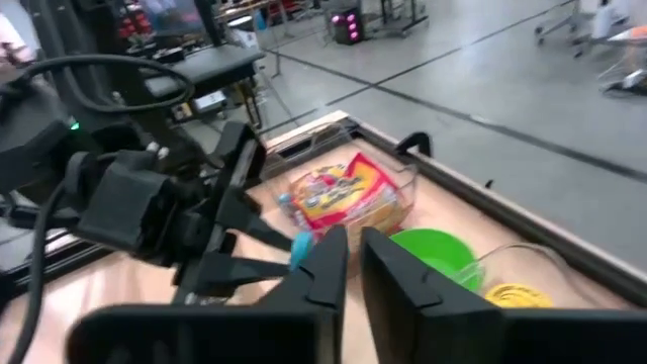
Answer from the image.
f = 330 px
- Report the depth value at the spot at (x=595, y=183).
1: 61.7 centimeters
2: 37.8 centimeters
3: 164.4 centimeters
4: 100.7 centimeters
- 3
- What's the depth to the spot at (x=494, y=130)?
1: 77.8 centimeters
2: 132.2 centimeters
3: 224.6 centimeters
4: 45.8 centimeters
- 3
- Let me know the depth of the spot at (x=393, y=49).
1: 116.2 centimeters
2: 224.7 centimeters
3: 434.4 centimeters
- 3
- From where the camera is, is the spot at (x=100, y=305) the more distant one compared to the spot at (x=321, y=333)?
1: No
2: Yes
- 2
